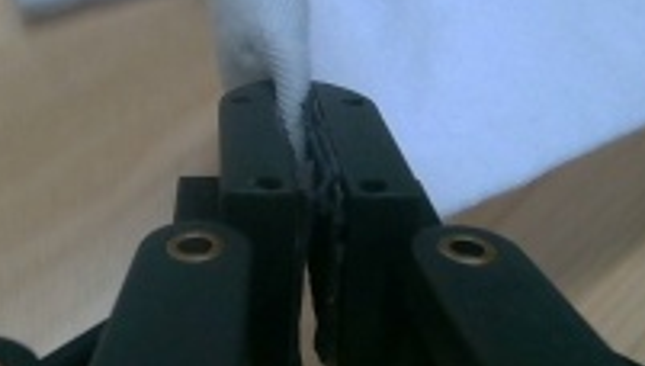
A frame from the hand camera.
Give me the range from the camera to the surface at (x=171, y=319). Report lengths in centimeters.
It's about 6.5 centimeters away.
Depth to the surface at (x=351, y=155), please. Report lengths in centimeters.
9.4 centimeters from the camera.
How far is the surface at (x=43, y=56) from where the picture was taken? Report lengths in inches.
About 7.5 inches.
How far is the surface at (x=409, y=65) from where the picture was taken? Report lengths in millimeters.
145 millimeters, roughly.
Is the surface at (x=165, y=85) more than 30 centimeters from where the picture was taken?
No.
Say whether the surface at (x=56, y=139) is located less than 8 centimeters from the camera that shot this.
No.
